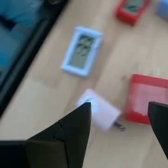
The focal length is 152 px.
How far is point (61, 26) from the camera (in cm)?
22.2
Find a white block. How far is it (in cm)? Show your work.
Position in the image: (99, 112)
Edge pixels: (94, 123), (109, 104)
Apparent size = √((109 − 94)² + (123 − 104)²) = 24 px
True size ≈ 2.7 cm
Distance from the camera = focal length × true size / apparent size = 152 × 2.7 / 24 = 17.1 cm
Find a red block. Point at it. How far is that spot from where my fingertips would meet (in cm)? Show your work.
Where the fingertips would meet: at (121, 108), depth ≈ 10.9 cm
Red block: at (147, 97), depth ≈ 17.3 cm
Forward = object depth − fingertip depth = 17.3 − 10.9 = 6.4 cm
Right of the fingertips ≈ 3.6 cm
Down from the fingertips ≈ -0.2 cm
Distance = √(forward² + right² + down²) = √(6.4² + 3.6² + (-0.2)²) = 7.3 cm
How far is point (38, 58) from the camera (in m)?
0.213
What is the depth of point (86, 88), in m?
0.204
